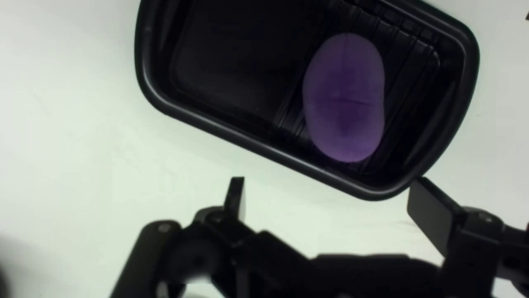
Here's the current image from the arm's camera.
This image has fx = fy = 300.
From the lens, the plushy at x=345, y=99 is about 19.3 cm away.
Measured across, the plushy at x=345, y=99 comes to 5.3 cm.
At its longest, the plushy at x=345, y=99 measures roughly 8.6 cm.
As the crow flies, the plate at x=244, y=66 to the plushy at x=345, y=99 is 9.8 cm.
